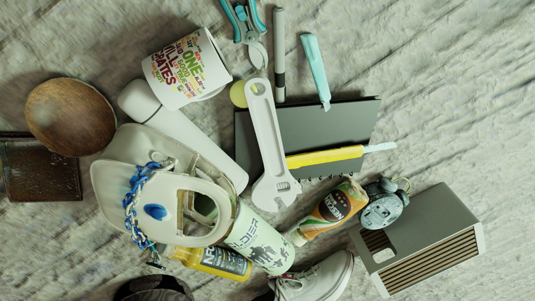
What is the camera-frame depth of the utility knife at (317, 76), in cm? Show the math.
Opposite edges: (307, 33), (330, 107)
Physical size parallel to the image plane ≈ 11.3 cm
Apparent size = sqrt((330 - 307)^2 + (107 - 33)^2) = 77 px
Focal length ≈ 380 px
Depth = focal length * physical size / apparent size = 380 * 11.3 / 77 = 55.8 cm
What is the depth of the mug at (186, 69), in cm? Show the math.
Opposite edges: (152, 91), (221, 54)
Physical size parallel to the image plane ≈ 10.3 cm
Apparent size = sqrt((221 - 152)^2 + (91 - 54)^2) = 78 px
Depth = focal length * physical size / apparent size = 380 * 10.3 / 78 = 50.2 cm
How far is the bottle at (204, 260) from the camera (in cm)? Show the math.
Opposite edges: (158, 244), (251, 270)
Physical size parallel to the image plane ≈ 18.4 cm
Apparent size = sqrt((251 - 158)^2 + (270 - 244)^2) = 97 px
Depth = focal length * physical size / apparent size = 380 * 18.4 / 97 = 72.1 cm
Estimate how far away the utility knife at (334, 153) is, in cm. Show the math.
Opposite edges: (286, 163), (396, 144)
Physical size parallel to the image plane ≈ 18.7 cm
Apparent size = sqrt((396 - 286)^2 + (163 - 144)^2) = 112 px
Depth = focal length * physical size / apparent size = 380 * 18.7 / 112 = 63.4 cm
